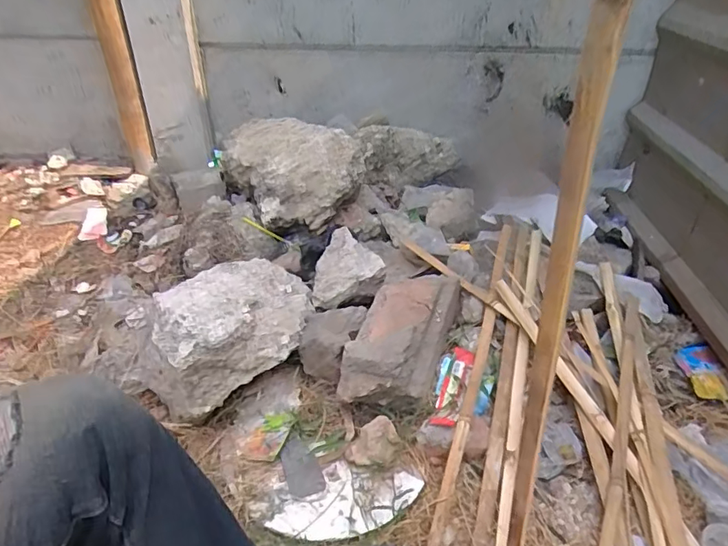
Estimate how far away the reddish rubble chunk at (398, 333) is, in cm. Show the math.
Opposite edges: (423, 276), (380, 405)
True span ≈ 27.1 cm
Span in the image = √((423 − 380)² + (405 − 276)²) = 136 px
Focal length ≈ 500 px
Depth = focal length × true span ÷ span in the image = 500 × 27.1 ÷ 136 = 99.6 cm
